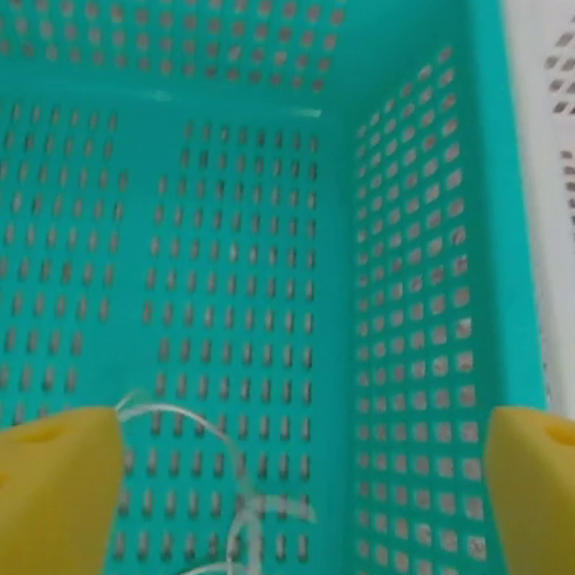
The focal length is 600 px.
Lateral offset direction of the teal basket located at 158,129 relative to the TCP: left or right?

It's left for the teal basket located at 158,129.

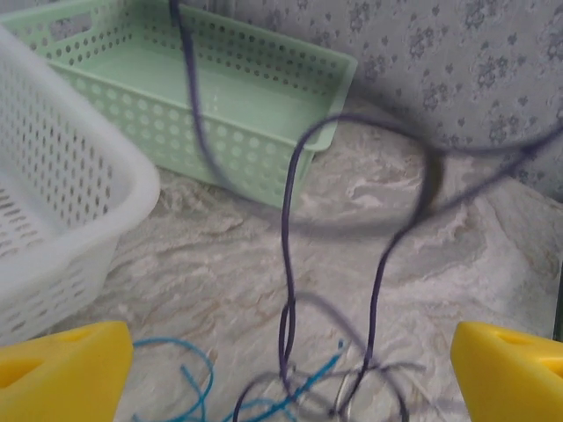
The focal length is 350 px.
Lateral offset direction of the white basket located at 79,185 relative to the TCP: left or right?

It's left for the white basket located at 79,185.

